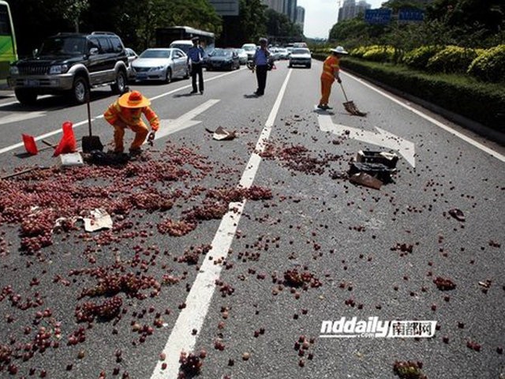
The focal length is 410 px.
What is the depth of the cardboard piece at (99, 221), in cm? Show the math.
Edge pixels: (82, 220), (112, 220)
True size ≈ 34.5 cm
Apparent size = 112 - 82 = 30 px
Depth = focal length × true size / apparent size = 410 × 34.5 / 30 = 471.5 cm
